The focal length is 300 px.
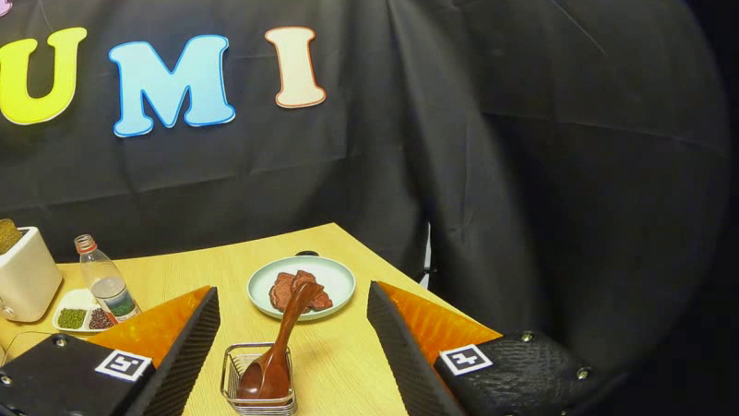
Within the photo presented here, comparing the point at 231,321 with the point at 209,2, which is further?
the point at 209,2

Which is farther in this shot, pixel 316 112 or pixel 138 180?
pixel 316 112

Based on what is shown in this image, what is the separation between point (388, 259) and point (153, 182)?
2.605ft

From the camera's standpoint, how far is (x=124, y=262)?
1.882 feet

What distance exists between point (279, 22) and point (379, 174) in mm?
658

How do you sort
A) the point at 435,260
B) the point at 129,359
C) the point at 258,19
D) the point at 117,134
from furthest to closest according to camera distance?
1. the point at 435,260
2. the point at 258,19
3. the point at 117,134
4. the point at 129,359

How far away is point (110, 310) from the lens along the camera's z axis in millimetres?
301

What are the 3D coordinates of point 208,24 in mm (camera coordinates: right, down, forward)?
(-450, -618, 628)

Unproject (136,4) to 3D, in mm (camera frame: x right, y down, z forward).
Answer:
(-650, -680, 468)

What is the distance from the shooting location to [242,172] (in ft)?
2.634

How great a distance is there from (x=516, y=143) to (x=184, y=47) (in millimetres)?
989

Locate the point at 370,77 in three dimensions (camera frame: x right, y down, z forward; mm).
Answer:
(22, -481, 898)

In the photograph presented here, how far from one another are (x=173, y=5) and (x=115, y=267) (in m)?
0.856

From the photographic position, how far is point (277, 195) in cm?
87.6

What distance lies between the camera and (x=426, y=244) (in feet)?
3.373

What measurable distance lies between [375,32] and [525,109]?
22.47 inches

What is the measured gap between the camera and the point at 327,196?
3.161ft

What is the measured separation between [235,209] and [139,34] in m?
0.685

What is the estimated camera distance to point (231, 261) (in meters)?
0.652

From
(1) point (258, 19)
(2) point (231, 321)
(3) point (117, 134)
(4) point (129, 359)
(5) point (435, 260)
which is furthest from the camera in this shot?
(5) point (435, 260)

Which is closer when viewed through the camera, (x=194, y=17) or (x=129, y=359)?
(x=129, y=359)

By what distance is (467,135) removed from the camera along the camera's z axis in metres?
0.813

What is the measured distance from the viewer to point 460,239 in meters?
0.871
